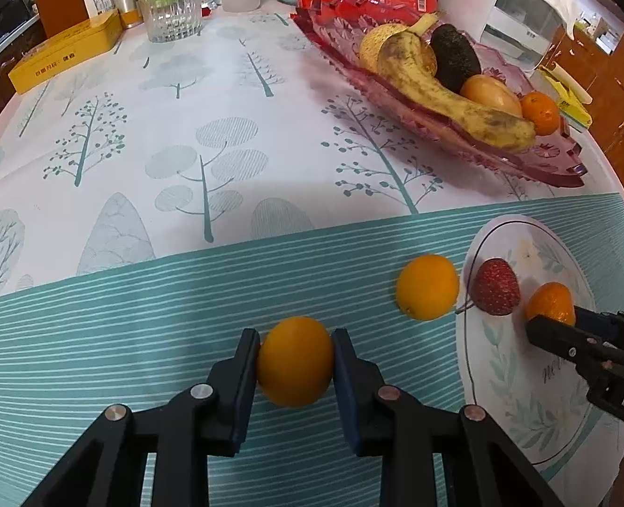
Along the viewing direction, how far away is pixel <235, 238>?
That's 153 mm.
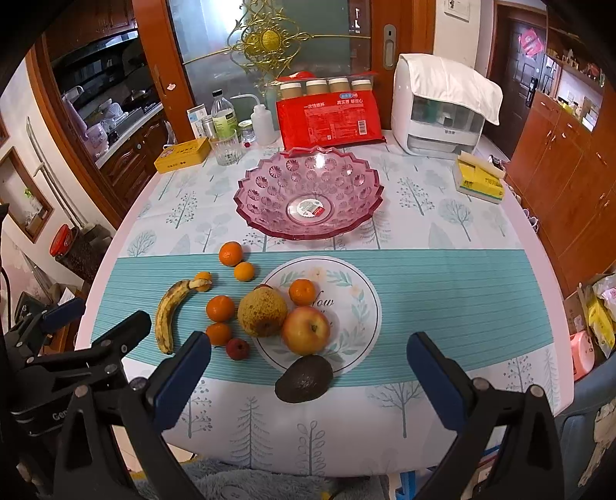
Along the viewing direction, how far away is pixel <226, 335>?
That's 315 mm.
